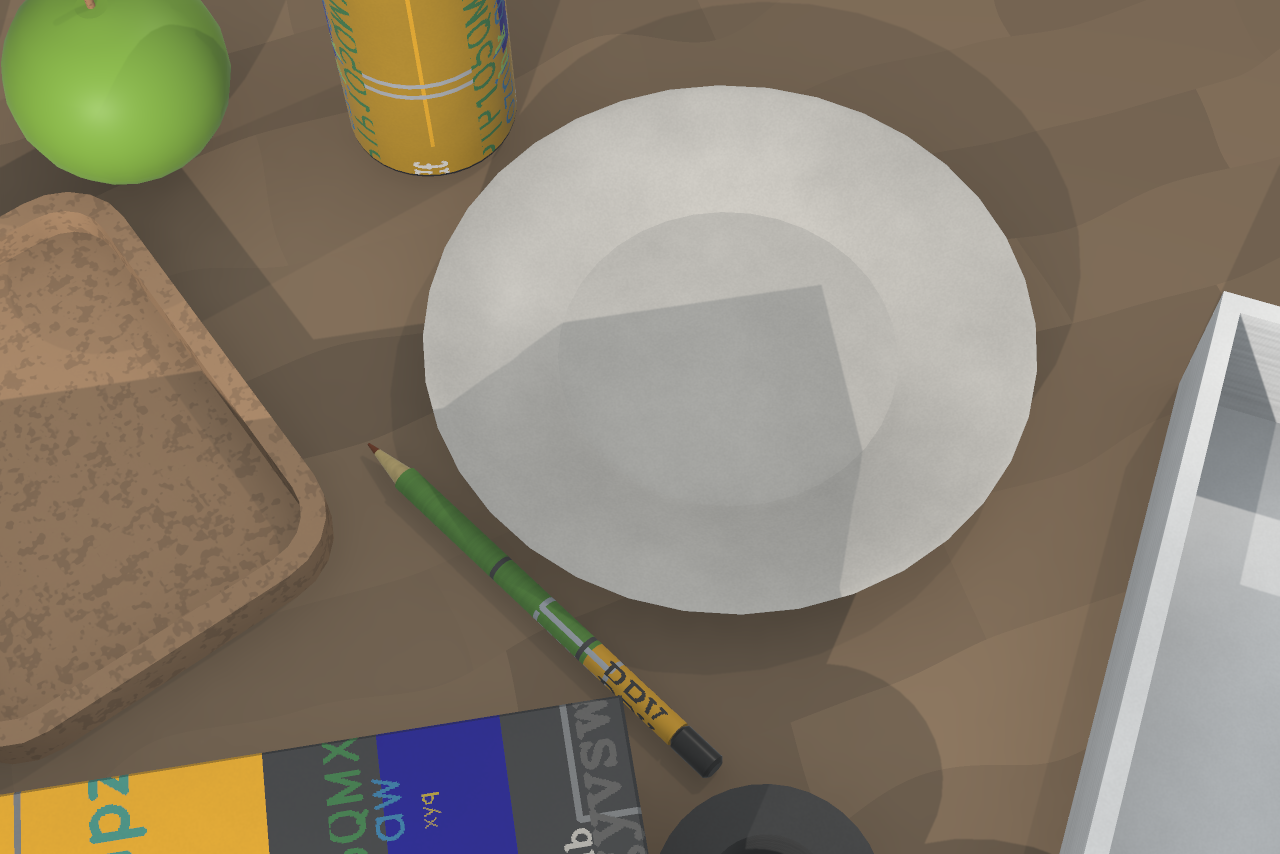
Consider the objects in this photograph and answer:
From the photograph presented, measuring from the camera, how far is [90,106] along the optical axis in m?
0.556

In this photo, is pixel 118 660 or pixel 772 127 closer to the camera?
pixel 118 660

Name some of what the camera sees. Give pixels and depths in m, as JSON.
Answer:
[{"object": "pen", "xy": [553, 617], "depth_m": 0.525}]

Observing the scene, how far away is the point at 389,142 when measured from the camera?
58.7 centimetres

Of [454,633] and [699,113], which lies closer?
[454,633]

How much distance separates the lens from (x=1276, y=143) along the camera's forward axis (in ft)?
1.991

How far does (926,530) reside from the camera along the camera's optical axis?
1.729 feet

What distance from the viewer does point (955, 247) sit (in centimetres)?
57.3

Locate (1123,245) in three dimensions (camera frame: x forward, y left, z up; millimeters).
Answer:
(589, -148, 56)

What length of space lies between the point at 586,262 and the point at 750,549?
0.358 ft

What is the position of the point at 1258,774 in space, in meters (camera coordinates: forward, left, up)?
(0.507, -0.163, -0.092)

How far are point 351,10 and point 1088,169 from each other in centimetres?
23.4

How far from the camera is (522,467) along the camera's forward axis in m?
0.541

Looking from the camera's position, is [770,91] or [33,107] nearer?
[33,107]

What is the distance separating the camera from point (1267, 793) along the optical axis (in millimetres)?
505

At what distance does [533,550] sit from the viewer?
543mm

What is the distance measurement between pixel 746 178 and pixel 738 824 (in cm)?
20.7

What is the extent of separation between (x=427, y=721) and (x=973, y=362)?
0.186 m
